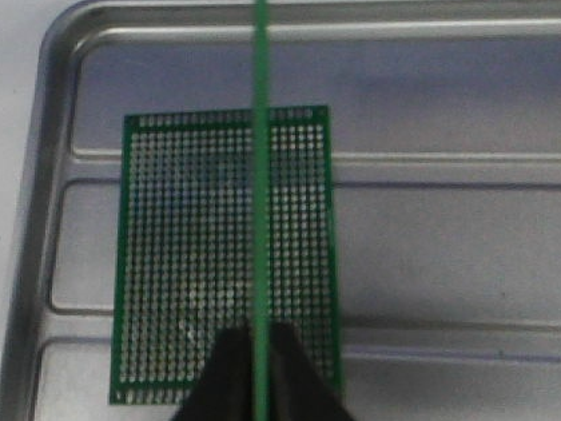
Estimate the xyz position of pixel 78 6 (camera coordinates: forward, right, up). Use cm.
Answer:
(19.7, -6.2, 6.2)

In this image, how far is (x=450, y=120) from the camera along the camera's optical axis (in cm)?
18.8

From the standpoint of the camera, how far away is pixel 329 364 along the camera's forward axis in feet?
0.555

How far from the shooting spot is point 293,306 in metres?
0.174

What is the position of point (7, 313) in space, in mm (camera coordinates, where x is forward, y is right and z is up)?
(176, -74, -28)

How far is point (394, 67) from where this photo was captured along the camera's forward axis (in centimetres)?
19.4

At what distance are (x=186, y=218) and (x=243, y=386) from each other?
0.096 metres

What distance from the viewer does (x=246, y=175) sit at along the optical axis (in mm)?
186

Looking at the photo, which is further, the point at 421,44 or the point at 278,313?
the point at 421,44

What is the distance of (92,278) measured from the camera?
0.591ft

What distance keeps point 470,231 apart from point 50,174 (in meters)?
0.119

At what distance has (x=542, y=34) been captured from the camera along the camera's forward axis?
0.638 feet

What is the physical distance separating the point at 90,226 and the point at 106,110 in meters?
0.036

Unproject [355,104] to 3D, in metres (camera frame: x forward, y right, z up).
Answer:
(0.191, 0.022, 0.031)

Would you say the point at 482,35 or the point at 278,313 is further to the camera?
the point at 482,35

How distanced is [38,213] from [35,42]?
0.059 meters

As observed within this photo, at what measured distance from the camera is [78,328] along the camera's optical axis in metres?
0.177

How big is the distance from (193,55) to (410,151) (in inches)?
2.80

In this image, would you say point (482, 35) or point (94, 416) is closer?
point (94, 416)

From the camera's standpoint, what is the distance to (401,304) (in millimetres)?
174

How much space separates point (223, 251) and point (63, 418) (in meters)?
0.060
